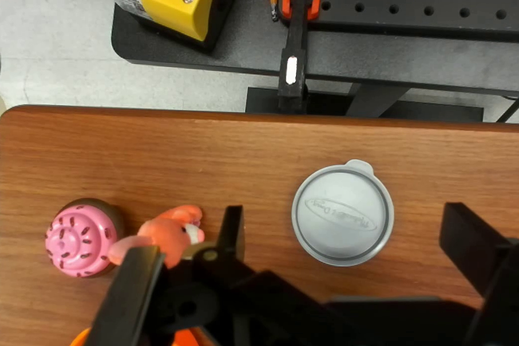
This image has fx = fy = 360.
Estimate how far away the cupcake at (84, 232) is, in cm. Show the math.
Real size ≈ 4.9 cm
Opposite edges: (68, 275), (97, 199)
Apparent size = √((97 - 68)² + (275 - 199)²) = 81 px
Distance from the camera = focal length × real size / apparent size = 360 × 4.9 / 81 = 21.8 cm
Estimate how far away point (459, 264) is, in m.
0.15
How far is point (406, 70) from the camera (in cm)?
29.5
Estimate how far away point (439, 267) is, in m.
0.25
